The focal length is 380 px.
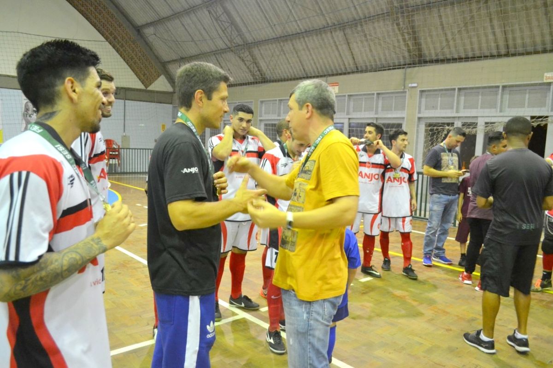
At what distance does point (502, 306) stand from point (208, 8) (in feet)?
47.3

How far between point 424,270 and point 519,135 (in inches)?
118

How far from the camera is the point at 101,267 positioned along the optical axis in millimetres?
1745

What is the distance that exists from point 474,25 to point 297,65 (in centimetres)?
628

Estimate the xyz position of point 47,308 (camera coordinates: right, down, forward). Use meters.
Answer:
(-0.77, 0.42, 1.28)

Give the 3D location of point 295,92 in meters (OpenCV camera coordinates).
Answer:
(0.10, -0.50, 2.11)

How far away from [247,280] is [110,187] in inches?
383

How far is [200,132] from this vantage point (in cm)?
217

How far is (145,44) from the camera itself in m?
19.1

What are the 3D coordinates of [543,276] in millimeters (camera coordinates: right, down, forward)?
(3514, 1224, 5051)

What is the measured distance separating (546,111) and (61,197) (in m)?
10.6

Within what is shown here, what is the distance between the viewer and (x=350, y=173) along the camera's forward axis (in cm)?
187

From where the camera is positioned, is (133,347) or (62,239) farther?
(133,347)

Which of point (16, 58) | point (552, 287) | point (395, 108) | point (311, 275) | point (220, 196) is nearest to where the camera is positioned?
point (311, 275)

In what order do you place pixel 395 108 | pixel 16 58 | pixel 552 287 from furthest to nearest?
pixel 16 58 → pixel 395 108 → pixel 552 287

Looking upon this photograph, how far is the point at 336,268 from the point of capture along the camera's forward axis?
2.00 metres

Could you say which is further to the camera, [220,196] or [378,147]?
[378,147]

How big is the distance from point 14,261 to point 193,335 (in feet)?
3.50

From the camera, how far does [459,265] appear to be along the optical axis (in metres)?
6.01

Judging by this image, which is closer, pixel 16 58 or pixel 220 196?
pixel 220 196

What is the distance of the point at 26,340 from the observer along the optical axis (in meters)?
1.26

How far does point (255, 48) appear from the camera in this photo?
15078mm

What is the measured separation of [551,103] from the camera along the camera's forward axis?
8.85m
